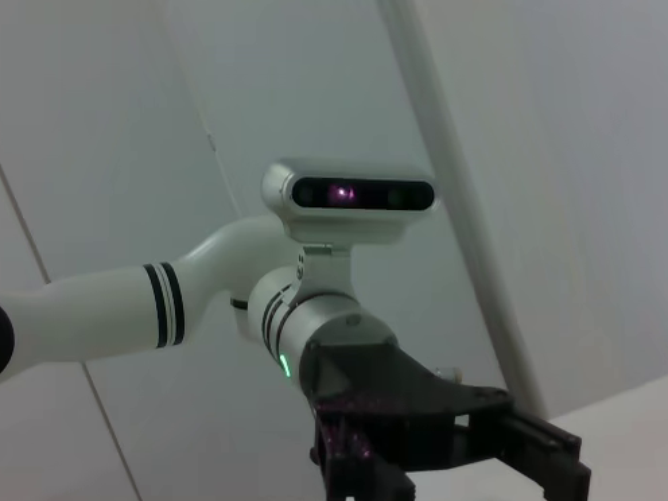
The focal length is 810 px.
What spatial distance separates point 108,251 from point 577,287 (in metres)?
0.924

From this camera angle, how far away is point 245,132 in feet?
5.202

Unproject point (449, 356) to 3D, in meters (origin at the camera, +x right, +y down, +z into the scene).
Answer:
(0.232, 0.214, 1.652)

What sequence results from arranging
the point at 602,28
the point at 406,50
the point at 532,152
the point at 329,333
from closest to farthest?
the point at 329,333 < the point at 602,28 < the point at 532,152 < the point at 406,50

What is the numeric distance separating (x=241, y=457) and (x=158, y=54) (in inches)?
32.69

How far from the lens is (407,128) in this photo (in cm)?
156.2

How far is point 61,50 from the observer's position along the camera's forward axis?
1561mm

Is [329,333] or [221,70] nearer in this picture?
[329,333]

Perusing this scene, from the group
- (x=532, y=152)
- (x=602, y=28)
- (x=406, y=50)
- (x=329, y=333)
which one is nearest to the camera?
(x=329, y=333)

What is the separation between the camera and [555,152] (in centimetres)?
104.6

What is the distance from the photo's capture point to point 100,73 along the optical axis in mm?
1574

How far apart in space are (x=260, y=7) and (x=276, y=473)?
938mm

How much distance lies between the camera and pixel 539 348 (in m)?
1.377

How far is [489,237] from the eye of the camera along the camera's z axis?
1425mm

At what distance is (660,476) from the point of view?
0.710m

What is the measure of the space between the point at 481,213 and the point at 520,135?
0.301 meters

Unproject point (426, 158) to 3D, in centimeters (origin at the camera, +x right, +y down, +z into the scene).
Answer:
(17.7, -17.7, 157.6)

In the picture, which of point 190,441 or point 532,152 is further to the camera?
point 190,441

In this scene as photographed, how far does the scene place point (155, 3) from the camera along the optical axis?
1.561 m

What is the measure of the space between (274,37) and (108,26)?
0.320 m

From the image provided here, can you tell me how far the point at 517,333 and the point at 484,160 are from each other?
13.33 inches

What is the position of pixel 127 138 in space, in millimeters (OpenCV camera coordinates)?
(-406, -221, 1597)

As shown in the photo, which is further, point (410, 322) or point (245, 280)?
point (410, 322)
